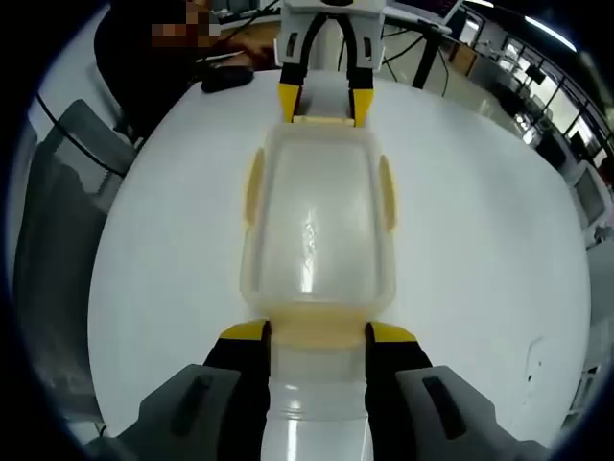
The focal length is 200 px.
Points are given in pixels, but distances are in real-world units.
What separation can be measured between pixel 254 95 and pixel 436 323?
1.165 ft

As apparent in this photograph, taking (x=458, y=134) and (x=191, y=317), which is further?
(x=458, y=134)

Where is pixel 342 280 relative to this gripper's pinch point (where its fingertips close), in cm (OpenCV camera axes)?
(0.8, -2.1, 1.5)

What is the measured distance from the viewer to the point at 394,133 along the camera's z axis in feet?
0.70

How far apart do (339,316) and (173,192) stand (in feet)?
0.65

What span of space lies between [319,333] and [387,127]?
236mm

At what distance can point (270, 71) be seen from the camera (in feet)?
0.93

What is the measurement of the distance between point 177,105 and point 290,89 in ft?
0.88

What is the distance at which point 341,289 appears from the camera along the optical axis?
141 mm

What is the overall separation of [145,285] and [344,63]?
826mm

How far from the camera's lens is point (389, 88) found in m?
0.27

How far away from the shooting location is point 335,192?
0.548 feet

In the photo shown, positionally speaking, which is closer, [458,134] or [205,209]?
[205,209]

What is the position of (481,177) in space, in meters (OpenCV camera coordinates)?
(0.222, -0.076, 0.198)

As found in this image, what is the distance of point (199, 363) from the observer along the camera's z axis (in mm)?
117

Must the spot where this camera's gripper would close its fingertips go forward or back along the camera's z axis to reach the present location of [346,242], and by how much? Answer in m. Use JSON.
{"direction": "forward", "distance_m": 0.023}

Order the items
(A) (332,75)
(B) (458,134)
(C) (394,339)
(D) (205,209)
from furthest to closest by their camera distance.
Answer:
(A) (332,75) > (B) (458,134) > (D) (205,209) > (C) (394,339)

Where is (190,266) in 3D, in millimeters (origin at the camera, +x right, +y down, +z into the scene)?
(-106, 28, 147)

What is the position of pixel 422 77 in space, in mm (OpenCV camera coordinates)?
(309, -453, 396)

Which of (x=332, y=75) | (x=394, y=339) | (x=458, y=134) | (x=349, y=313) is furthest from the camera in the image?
(x=332, y=75)

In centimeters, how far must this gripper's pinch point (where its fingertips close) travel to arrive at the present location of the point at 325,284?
2.4

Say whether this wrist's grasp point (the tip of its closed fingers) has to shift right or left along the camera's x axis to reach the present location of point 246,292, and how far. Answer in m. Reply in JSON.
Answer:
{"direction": "left", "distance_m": 0.062}

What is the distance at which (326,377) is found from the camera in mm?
119

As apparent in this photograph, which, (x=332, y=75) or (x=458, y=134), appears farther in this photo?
(x=332, y=75)

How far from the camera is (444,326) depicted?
13.2 centimetres

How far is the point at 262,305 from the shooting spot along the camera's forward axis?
12.8 centimetres

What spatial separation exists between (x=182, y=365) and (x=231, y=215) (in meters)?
0.14
